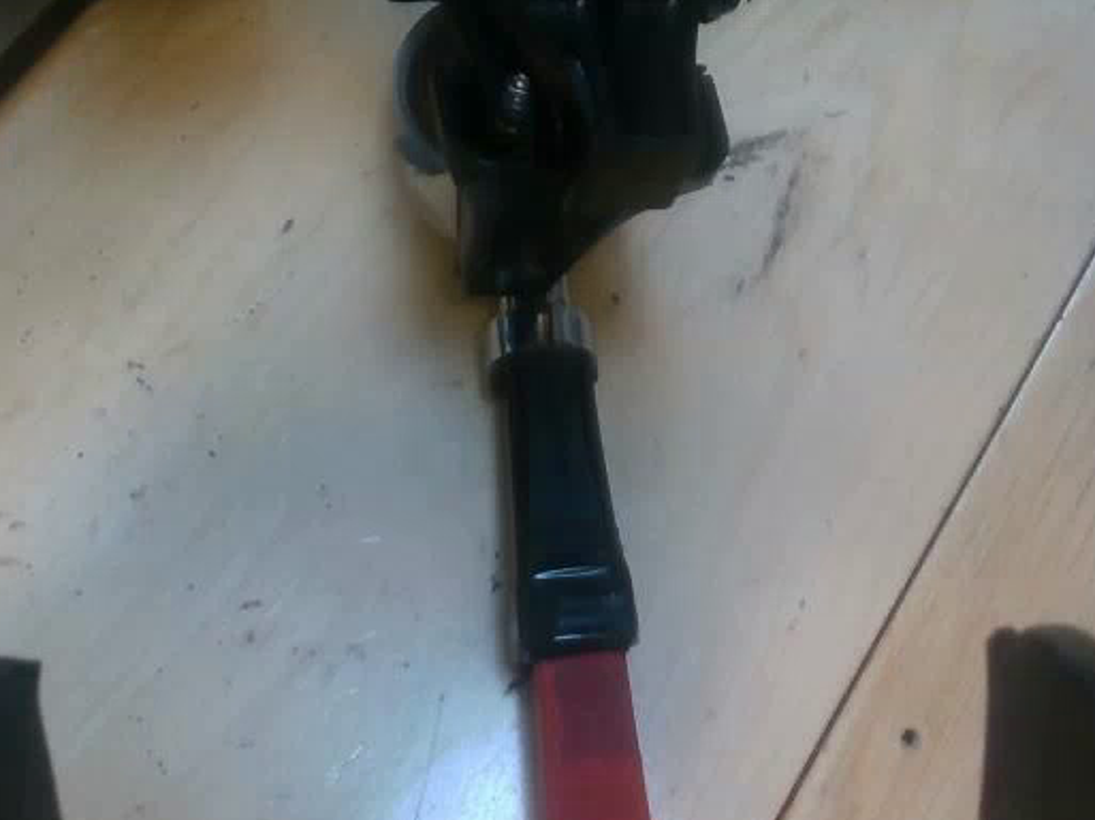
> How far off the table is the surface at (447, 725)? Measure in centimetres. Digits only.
0.0
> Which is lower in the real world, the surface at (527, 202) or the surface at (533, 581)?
surface at (533, 581)
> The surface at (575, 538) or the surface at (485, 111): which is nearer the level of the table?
surface at (575, 538)
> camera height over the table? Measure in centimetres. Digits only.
29.5
